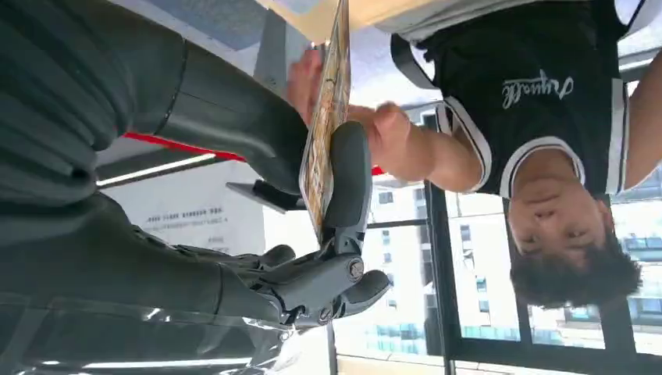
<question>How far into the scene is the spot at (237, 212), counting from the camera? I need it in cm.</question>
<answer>Looks like 353.0 centimetres.</answer>
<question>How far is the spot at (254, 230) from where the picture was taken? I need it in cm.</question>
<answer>Its depth is about 339.8 centimetres.</answer>
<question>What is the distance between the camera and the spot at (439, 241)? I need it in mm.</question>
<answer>Close to 3225 millimetres.</answer>
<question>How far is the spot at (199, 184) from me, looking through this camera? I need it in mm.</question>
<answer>Roughly 3842 millimetres.</answer>
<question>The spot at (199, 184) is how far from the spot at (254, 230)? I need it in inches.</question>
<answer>My estimate is 38.4 inches.</answer>
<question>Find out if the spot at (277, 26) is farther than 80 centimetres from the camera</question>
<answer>yes</answer>
